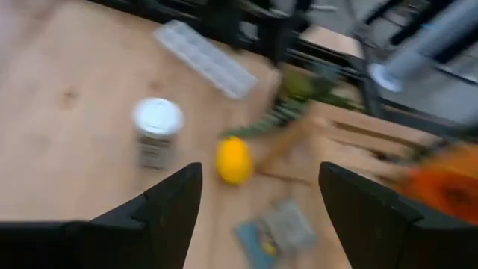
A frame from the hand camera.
> By how much, and which way, is the white-capped jar off to the side of the gripper? Round it.
9 cm to the left
> how far ahead along the gripper direction is the yellow lemon at x=233, y=155
Round it.
20 cm
> Forward gap along the gripper's axis between gripper tips and the white-capped jar? Round it.
14 cm
> Looking at the gripper, is the yellow lemon at x=233, y=155 off to its left or its right?
left
